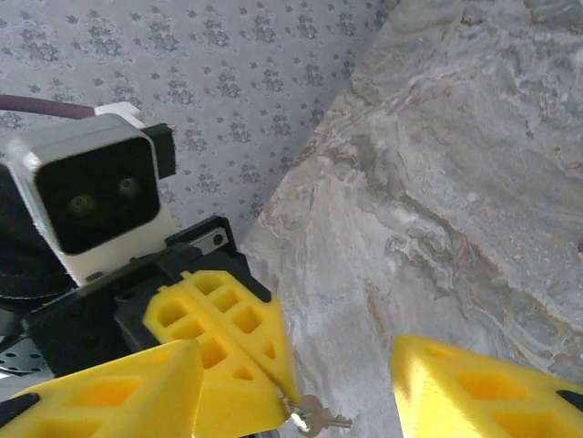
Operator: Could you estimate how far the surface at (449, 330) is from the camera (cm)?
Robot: That's 34 centimetres.
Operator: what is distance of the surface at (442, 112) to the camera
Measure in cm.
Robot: The depth is 46 centimetres.
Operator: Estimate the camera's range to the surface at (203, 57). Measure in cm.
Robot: Close to 61 centimetres.
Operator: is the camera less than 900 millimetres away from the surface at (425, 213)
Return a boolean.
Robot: true
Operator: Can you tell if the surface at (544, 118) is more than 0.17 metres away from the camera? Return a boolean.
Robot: true
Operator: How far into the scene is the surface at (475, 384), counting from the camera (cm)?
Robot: About 7 centimetres.
